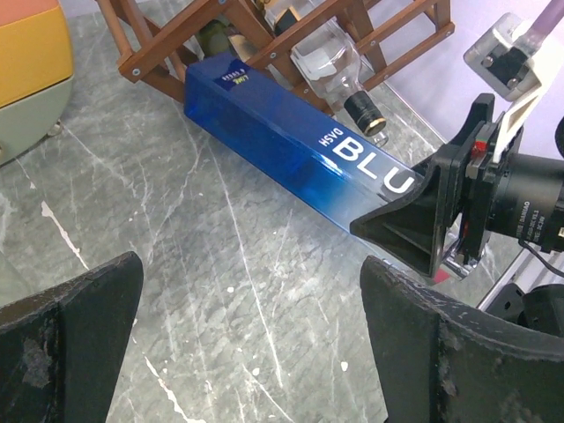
Please tell me the depth of pixel (x=282, y=345) as seen from the camera. Report lengths in cm.
Around 43.3 cm.
Determine the distance from pixel (x=152, y=102) to pixel (x=518, y=277). Report lengths in cm.
Around 60.9 cm.
For this photo, is pixel (x=152, y=102) or pixel (x=477, y=332) closer to the camera?
Pixel (x=477, y=332).
With pixel (x=311, y=64) as zero, what's the depth of pixel (x=518, y=277)? Report lengths in cm.
Around 13.8 cm.
How far does the camera sit from pixel (x=131, y=310)? Report lengths in cm.
Around 13.5 cm.
